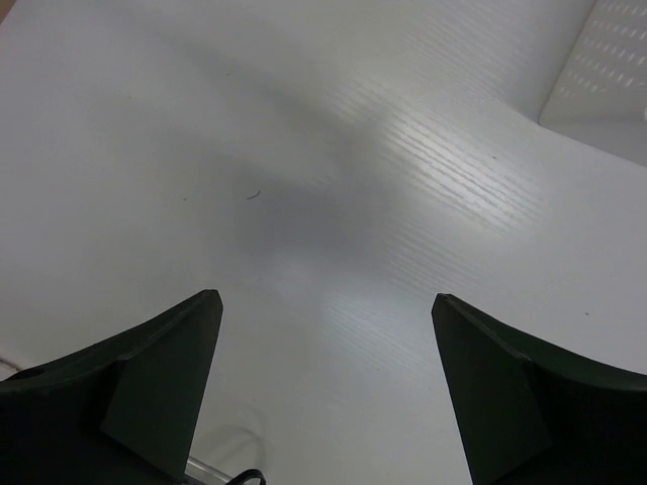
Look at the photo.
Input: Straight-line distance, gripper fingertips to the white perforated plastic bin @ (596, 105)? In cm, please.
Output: 16.2 cm.
